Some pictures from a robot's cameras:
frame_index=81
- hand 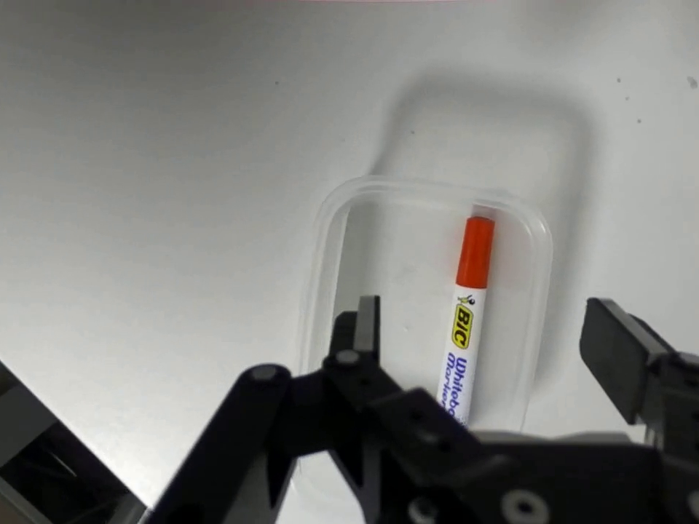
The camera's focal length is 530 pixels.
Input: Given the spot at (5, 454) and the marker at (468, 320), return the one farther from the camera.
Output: spot at (5, 454)
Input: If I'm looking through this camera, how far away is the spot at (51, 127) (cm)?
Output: 27.9
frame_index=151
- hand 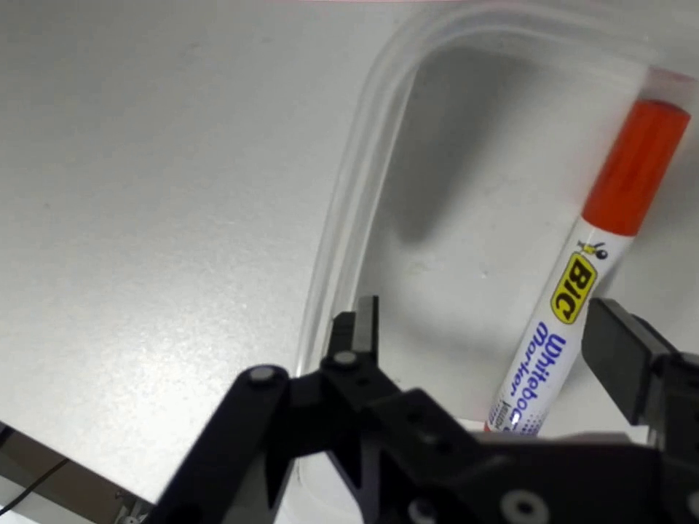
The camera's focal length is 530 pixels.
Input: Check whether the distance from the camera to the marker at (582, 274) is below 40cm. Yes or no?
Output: yes
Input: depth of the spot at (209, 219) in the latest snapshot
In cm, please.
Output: 18.1
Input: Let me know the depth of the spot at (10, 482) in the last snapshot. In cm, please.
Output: 53.4
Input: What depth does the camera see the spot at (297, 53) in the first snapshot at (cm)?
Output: 27.0
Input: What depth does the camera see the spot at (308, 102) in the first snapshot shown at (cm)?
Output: 27.4
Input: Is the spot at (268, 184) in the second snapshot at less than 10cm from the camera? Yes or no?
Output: no
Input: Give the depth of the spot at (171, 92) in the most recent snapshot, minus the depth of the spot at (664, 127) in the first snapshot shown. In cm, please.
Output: -11.2
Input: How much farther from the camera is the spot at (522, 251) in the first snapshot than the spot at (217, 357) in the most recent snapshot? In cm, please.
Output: 7.7
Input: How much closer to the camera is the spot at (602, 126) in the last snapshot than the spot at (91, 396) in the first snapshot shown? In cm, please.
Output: 15.1
